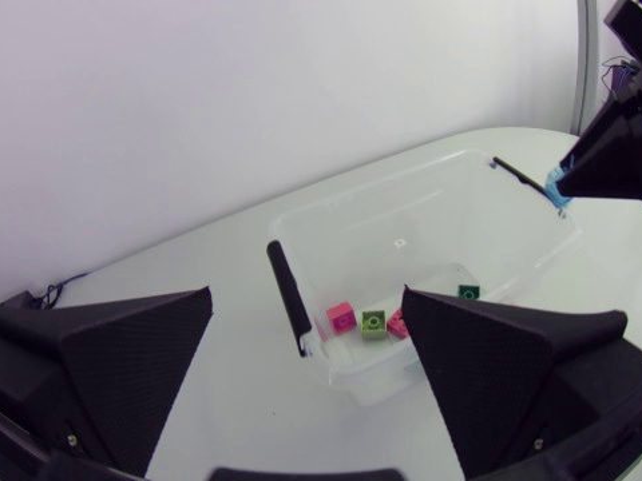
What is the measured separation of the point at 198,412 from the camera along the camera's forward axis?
33.3 cm

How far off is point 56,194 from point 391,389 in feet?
2.36

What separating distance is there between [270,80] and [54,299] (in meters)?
0.73

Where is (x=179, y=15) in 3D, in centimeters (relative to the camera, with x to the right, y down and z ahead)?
(-24.4, -39.1, 37.9)

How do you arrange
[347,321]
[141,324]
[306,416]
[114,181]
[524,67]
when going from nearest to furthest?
[141,324] → [306,416] → [347,321] → [114,181] → [524,67]

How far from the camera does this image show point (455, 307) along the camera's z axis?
7.5 centimetres

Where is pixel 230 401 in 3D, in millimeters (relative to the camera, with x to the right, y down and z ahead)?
(-113, 212, 342)

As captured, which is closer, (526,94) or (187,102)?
(187,102)

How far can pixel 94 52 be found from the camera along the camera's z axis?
0.35 metres

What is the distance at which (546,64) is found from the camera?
726 millimetres

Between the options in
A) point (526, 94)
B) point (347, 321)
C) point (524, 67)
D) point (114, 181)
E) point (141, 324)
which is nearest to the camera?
point (141, 324)

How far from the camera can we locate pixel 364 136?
2.193 ft

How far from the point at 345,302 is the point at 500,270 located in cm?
22.8

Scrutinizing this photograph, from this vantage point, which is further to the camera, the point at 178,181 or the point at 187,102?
the point at 178,181

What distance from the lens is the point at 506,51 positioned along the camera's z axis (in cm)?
64.8

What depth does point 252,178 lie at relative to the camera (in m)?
0.63

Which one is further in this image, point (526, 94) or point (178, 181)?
point (526, 94)

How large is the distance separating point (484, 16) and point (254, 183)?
0.76 meters

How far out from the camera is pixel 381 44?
1.784 feet

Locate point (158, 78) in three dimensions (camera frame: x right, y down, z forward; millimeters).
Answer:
(-294, -291, 434)

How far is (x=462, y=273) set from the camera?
426 millimetres

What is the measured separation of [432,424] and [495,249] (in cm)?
24.1

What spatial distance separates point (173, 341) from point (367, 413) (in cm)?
30.5
